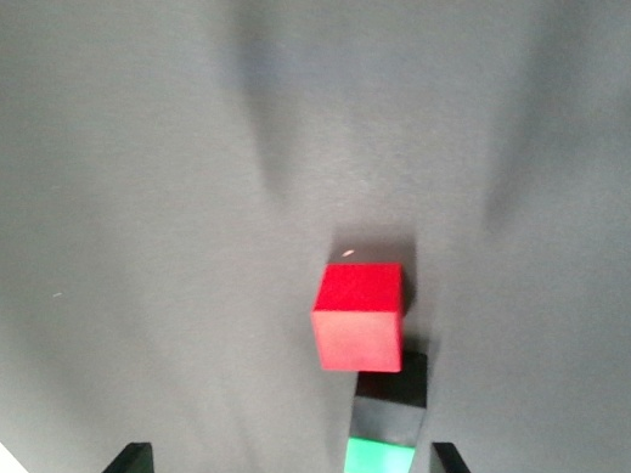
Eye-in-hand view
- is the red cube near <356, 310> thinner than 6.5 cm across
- Yes
